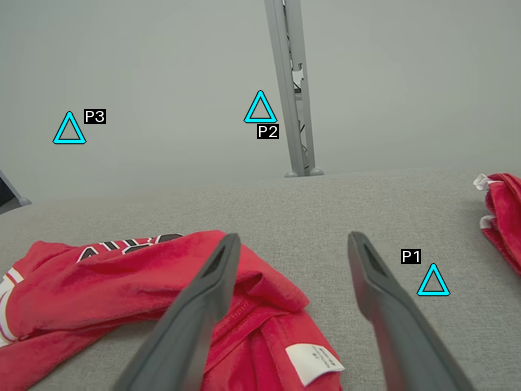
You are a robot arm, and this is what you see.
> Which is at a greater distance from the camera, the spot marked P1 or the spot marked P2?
The spot marked P2.
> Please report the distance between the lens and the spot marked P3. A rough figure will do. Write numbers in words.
Eighty-three centimetres.
